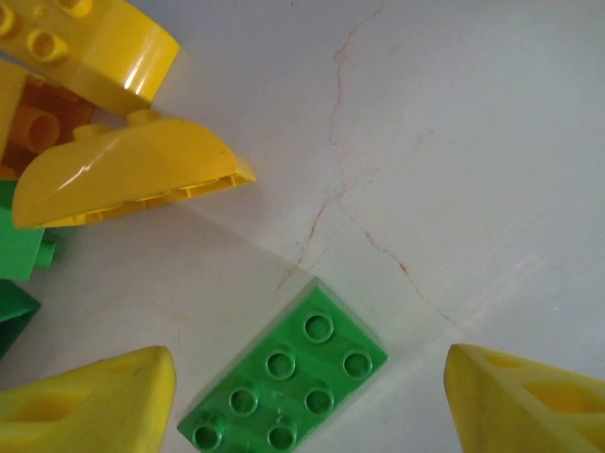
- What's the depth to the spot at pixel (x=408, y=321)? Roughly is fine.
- Roughly 13 centimeters.
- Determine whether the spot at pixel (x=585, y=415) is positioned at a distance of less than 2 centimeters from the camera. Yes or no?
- No.
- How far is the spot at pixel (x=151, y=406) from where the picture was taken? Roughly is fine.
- Roughly 8 centimeters.
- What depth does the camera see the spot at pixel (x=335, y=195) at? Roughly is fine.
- Roughly 13 centimeters.
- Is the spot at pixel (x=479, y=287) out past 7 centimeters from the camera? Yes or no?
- Yes.
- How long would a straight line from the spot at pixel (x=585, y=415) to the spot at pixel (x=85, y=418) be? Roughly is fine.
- Roughly 8 centimeters.
